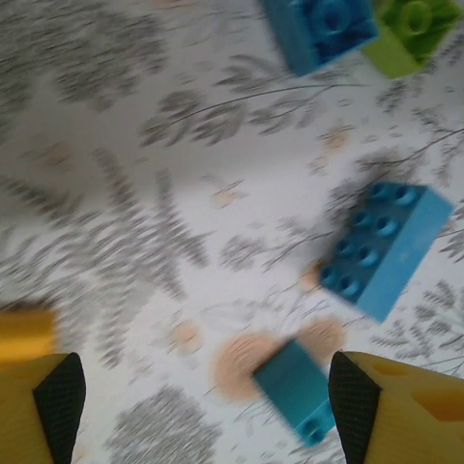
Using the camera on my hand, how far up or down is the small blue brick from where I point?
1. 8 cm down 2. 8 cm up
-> 1
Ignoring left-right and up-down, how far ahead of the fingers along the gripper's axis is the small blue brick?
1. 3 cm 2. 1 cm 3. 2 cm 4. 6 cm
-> 4
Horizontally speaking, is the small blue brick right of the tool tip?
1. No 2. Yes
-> 2
